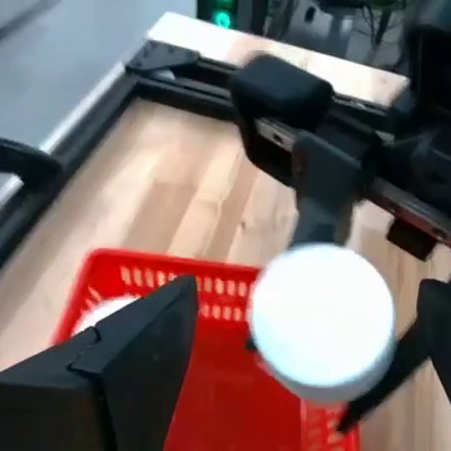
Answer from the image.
Prompt: To slide the round white cap at column 322, row 306 to the nearest side edge of the photo, which way should it move, left or right?
Response: right

Prompt: Suppose I mirror this picture across its vertical axis. Would the round white cap at column 322, row 306 then appear on the right or left?
Response: left

